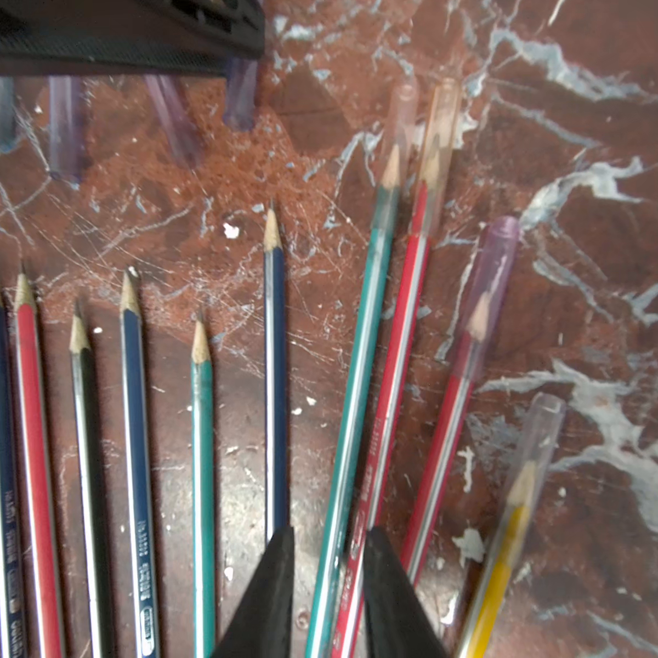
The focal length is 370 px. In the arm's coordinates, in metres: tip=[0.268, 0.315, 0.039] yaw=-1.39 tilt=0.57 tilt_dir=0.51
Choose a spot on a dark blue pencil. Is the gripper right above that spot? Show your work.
Dark blue pencil: pixel (139, 485)
Spot straight below the gripper: (344, 507)
Offset right in the picture ≈ -0.074 m
Offset up in the picture ≈ 0.002 m
Picture right, in the arm's axes = (cos(yaw), sin(yaw)) = (cos(-1.39), sin(-1.39)) = (0.180, -0.984)
Picture up, in the arm's axes = (-sin(yaw), cos(yaw)) = (0.984, 0.180)
Move = offset right × picture right + offset up × picture up = -0.074 × (0.180, -0.984) + 0.002 × (0.984, 0.180) = (-0.011, 0.073) m
Target = tip + move = (0.268, 0.315) + (-0.011, 0.073) = (0.257, 0.388) m
Distance to move = √((-0.011)² + 0.073²) = 0.074 m
Lined up (within 0.02 m)? 0.074 ≥ 0.02, so no
